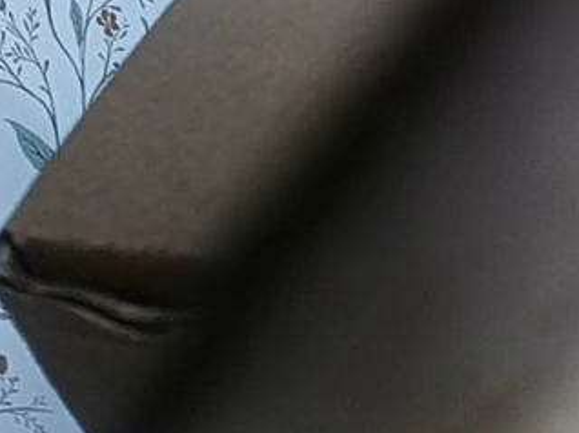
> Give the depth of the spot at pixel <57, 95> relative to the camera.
0.297 m.
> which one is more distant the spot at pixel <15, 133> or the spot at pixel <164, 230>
The spot at pixel <15, 133>.
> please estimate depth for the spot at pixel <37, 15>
0.294 m.
